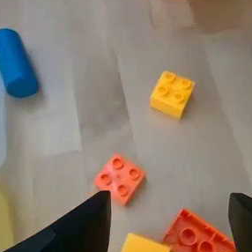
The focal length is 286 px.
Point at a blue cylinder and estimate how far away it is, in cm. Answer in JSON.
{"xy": [13, 63], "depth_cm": 26.0}
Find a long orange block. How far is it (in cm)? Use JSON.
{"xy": [205, 250], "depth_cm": 21.3}
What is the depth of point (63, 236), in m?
0.07
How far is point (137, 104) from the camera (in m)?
0.28
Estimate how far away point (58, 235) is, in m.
0.07
